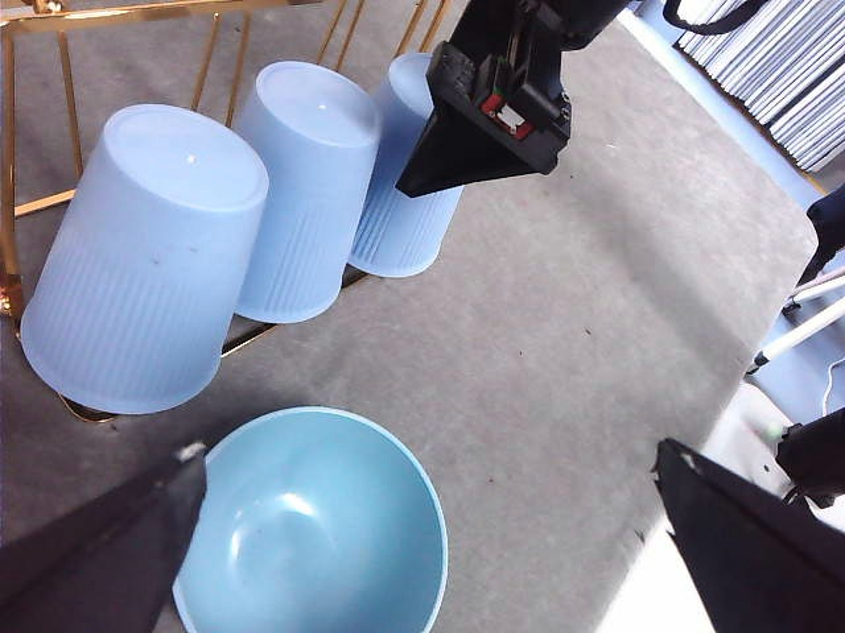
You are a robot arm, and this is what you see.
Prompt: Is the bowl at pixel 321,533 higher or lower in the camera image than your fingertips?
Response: In the camera image, the bowl at pixel 321,533 appears lower than the fingertips.

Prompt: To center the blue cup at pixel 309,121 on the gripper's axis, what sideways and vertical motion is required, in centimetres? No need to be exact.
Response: It's 5 cm to the left and 6 cm up in the gripper's frame.

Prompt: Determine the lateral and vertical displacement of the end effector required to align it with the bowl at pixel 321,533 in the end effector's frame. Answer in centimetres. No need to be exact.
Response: The sideways and vertical offset from the gripper's axis to the bowl at pixel 321,533 is 6 cm to the left and 14 cm down.

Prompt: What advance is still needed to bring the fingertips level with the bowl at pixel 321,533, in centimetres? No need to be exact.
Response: Something like 14 cm.

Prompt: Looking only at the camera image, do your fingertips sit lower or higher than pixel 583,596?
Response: The fingertips are higher in the camera image.

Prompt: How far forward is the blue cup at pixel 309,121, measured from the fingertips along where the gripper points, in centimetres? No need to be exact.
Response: About 16 cm along the axis.

